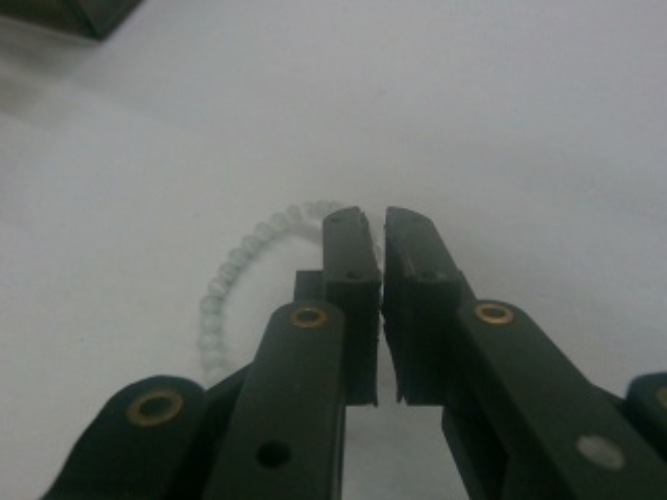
Camera-to-point at x=117, y=382 range?
0.13 m
Is the point at x=353, y=178 at less than 0.3 m from the camera? True or false?
true
What is the distance between the camera and the point at x=643, y=188?
0.14 m
